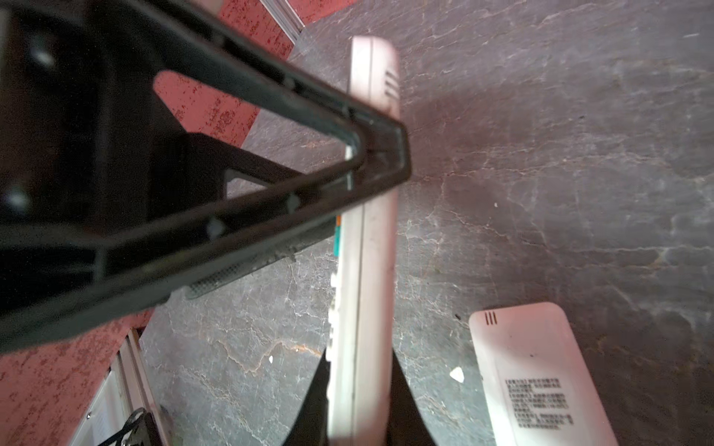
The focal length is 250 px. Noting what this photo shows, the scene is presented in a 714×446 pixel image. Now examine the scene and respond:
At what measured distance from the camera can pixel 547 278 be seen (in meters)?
0.166

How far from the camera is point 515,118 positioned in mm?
219

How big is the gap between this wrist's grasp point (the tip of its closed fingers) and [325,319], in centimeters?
16.6

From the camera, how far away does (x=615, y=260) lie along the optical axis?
151mm

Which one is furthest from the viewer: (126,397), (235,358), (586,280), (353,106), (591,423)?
(126,397)

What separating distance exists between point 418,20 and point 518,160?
0.264m

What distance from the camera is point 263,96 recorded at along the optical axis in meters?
0.061

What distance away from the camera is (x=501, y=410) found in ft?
0.469

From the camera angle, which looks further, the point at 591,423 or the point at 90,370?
the point at 90,370

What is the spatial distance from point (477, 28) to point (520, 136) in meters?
0.156

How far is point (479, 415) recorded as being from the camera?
0.524ft

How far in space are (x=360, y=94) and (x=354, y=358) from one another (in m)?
0.065

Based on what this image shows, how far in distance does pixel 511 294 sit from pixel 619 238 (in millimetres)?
69

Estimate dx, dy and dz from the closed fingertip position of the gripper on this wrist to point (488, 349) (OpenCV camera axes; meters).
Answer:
(0.086, 0.027, 0.062)

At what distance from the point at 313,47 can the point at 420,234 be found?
1.547ft

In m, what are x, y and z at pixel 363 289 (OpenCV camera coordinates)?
(0.003, 0.017, 0.063)

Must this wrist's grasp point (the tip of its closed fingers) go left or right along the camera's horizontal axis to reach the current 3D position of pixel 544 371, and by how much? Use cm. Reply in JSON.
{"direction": "right", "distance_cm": 10.7}

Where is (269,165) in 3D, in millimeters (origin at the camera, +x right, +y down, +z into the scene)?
(-38, -22, 115)

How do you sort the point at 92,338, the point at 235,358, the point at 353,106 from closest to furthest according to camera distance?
1. the point at 353,106
2. the point at 235,358
3. the point at 92,338

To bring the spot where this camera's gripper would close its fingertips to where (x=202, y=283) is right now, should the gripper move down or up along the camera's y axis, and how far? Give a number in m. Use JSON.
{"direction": "up", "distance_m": 0.033}

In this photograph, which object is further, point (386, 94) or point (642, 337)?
point (642, 337)

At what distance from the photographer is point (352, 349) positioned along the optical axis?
0.199ft

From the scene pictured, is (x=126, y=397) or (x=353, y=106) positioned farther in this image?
(x=126, y=397)

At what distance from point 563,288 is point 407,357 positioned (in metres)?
0.115

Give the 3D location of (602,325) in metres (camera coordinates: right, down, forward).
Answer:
(0.144, 0.058, 0.144)

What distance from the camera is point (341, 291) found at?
0.063 m

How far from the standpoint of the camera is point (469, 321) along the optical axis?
0.171m
